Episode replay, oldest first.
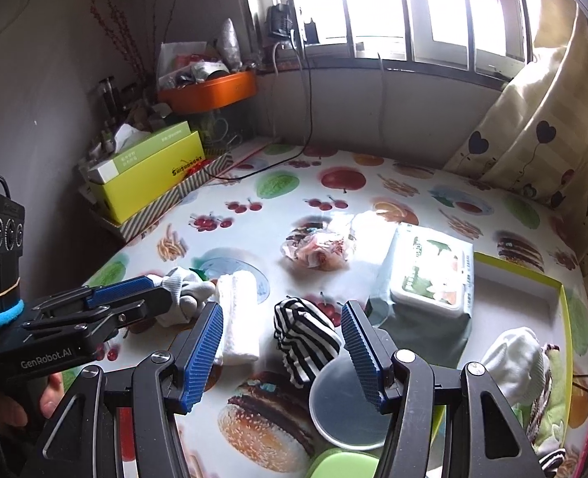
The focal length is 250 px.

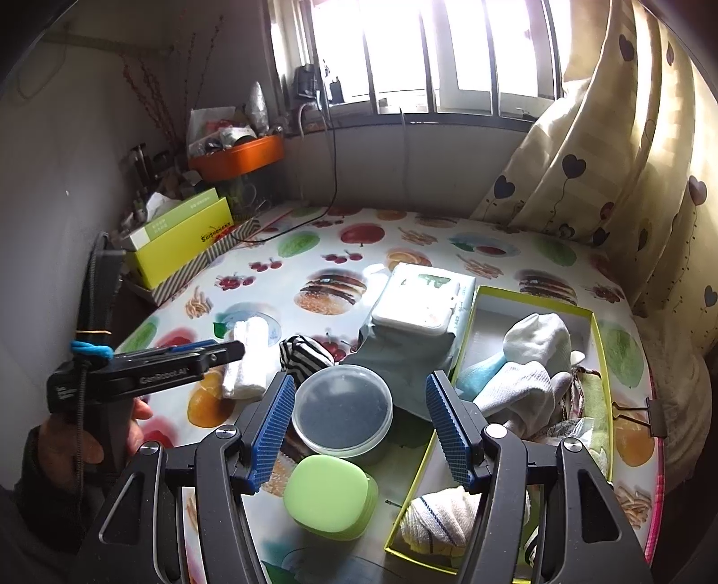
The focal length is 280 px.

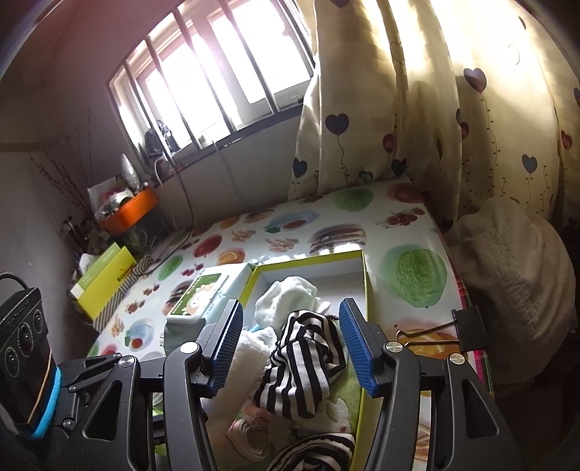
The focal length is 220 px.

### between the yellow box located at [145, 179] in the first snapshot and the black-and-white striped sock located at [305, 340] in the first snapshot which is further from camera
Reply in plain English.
Of the yellow box located at [145, 179] in the first snapshot and the black-and-white striped sock located at [305, 340] in the first snapshot, the one farther from the camera is the yellow box.

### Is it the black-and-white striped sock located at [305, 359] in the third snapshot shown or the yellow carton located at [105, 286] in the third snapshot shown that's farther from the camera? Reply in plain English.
Ranking the black-and-white striped sock located at [305, 359] in the third snapshot shown and the yellow carton located at [105, 286] in the third snapshot shown by depth, the farther comes out as the yellow carton.

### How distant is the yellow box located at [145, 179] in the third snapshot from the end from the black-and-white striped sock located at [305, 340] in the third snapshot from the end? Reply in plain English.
Measured point to point, the black-and-white striped sock located at [305, 340] in the third snapshot from the end and the yellow box located at [145, 179] in the third snapshot from the end are 473 millimetres apart.

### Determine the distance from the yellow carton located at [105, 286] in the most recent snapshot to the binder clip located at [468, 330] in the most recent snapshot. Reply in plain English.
A string stretched from the yellow carton located at [105, 286] in the most recent snapshot to the binder clip located at [468, 330] in the most recent snapshot would measure 848 millimetres.

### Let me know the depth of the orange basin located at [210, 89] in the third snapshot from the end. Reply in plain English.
Relative to the camera, the orange basin located at [210, 89] in the third snapshot from the end sits at a depth of 515 millimetres.

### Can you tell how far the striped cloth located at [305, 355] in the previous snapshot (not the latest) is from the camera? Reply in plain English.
The striped cloth located at [305, 355] in the previous snapshot (not the latest) sits 246 millimetres from the camera.

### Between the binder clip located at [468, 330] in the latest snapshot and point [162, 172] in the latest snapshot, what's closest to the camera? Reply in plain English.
Between the binder clip located at [468, 330] in the latest snapshot and point [162, 172] in the latest snapshot, the one closer to the camera is the binder clip located at [468, 330] in the latest snapshot.

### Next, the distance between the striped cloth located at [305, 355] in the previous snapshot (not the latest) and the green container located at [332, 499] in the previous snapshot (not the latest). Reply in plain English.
In the real scene, the striped cloth located at [305, 355] in the previous snapshot (not the latest) and the green container located at [332, 499] in the previous snapshot (not the latest) are separated by 139 millimetres, point to point.

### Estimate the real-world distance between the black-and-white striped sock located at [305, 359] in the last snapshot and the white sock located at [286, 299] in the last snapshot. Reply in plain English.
Between the black-and-white striped sock located at [305, 359] in the last snapshot and the white sock located at [286, 299] in the last snapshot, the distance is 81 millimetres.

